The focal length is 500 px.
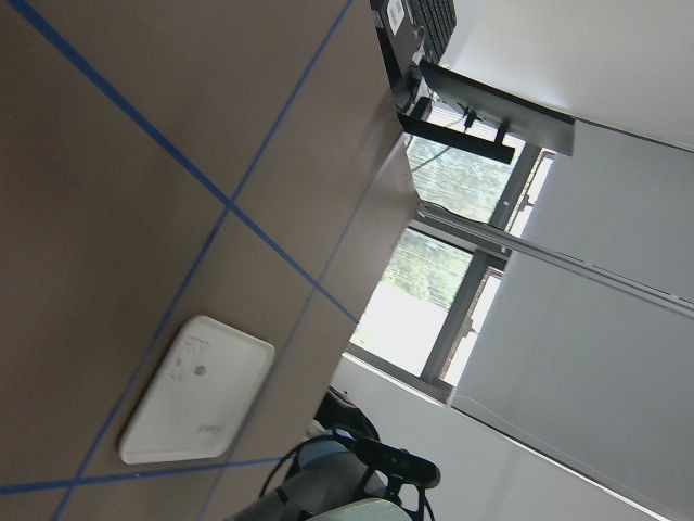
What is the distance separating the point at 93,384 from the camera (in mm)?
584

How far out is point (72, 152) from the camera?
1.469 ft

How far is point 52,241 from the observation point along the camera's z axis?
46.5 centimetres

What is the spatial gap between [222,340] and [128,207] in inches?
12.27

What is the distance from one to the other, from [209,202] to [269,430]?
0.617m

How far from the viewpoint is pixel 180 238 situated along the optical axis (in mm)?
613

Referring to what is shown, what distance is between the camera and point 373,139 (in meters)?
0.966

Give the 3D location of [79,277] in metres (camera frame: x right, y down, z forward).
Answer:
(-0.270, 0.015, 0.507)

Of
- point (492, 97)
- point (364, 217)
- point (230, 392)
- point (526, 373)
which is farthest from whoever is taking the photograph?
point (526, 373)

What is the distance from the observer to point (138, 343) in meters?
0.623

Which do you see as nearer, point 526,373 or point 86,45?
point 86,45

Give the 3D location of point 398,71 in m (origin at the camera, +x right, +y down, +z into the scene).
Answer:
(0.104, -0.388, 1.019)

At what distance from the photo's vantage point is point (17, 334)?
1.554ft

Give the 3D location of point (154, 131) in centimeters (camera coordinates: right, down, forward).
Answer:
(-19.7, -13.4, 51.6)

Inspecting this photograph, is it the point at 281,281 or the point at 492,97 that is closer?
the point at 281,281

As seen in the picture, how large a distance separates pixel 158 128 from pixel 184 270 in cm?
19.4

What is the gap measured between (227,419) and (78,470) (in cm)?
29.7

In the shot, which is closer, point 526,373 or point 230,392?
point 230,392

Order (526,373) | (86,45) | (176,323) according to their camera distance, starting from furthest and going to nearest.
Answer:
(526,373), (176,323), (86,45)

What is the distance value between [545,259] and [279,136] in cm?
89.1

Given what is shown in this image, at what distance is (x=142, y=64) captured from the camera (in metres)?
0.474

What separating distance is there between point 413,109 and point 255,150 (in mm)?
618

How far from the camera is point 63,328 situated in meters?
0.516
